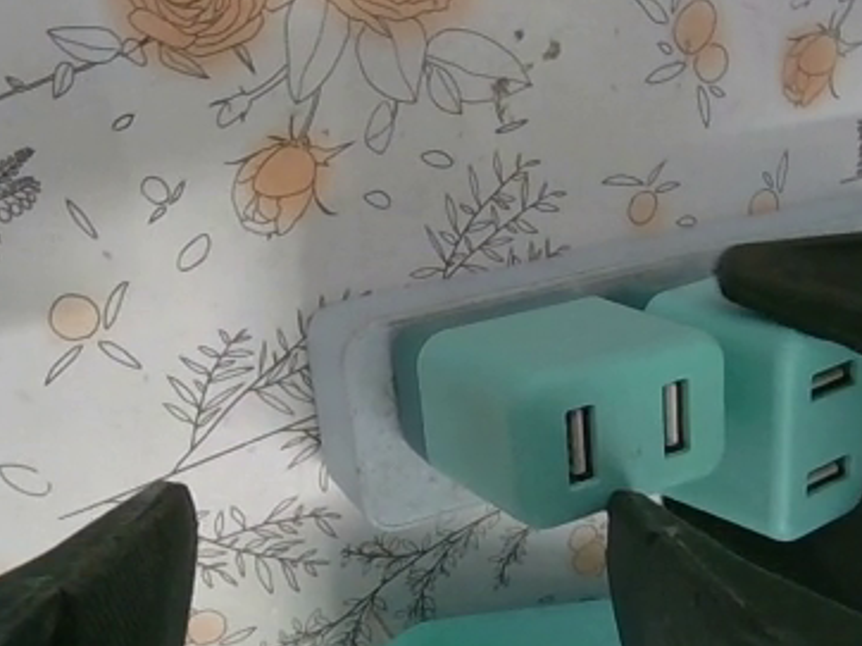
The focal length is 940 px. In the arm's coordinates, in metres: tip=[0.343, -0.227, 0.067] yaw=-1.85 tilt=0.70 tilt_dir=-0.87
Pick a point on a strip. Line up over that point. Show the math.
Strip: at (360, 411)
Going straight down, the gripper lands at: (282, 402)
Error right in the picture: about 0.013 m
Error up in the picture: about 0.001 m
Picture right, in the arm's axes = (cos(yaw), sin(yaw)) = (cos(-1.85), sin(-1.85)) = (-0.276, -0.961)
Picture up, in the arm's axes = (-sin(yaw), cos(yaw)) = (0.961, -0.276)
Move = error right * picture right + error up * picture up = 0.013 * (-0.276, -0.961) + 0.001 * (0.961, -0.276) = (-0.003, -0.013) m
Target = tip + move = (0.343, -0.227) + (-0.003, -0.013) = (0.340, -0.240) m
Distance to move = sqrt((-0.003)^2 + (-0.013)^2) = 0.013 m
Already lined up (within 0.02 m)? 0.013 < 0.02, so yes
